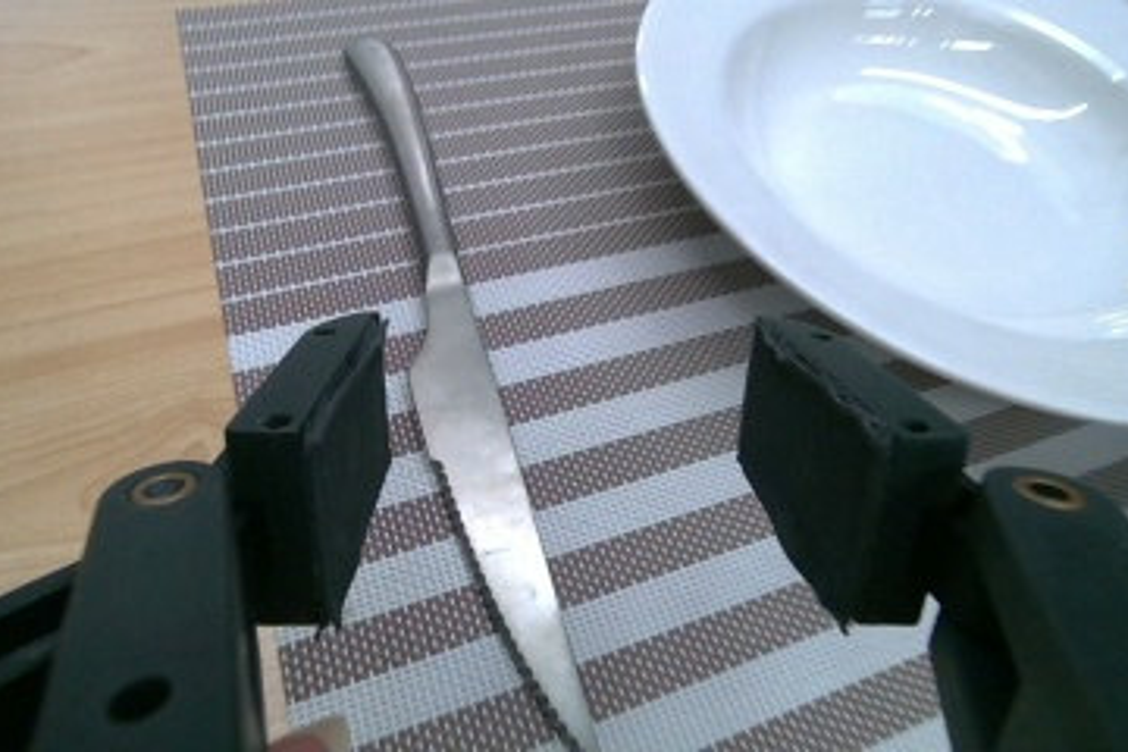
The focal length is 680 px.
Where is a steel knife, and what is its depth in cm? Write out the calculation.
Location: (465, 408)
Opposite edges: (419, 412), (497, 389)
Size in pixels = √((497 − 419)² + (412 − 389)²) = 81 px
Actual size ≈ 2.0 cm
Depth = focal length × actual size ÷ size in pixels = 680 × 2.0 ÷ 81 = 16.8 cm
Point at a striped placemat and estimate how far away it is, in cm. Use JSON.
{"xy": [596, 236], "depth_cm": 20.6}
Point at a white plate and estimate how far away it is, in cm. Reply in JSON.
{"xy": [957, 173], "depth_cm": 22.8}
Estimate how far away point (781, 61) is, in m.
0.23
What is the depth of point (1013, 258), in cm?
20.8
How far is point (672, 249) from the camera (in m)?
0.21
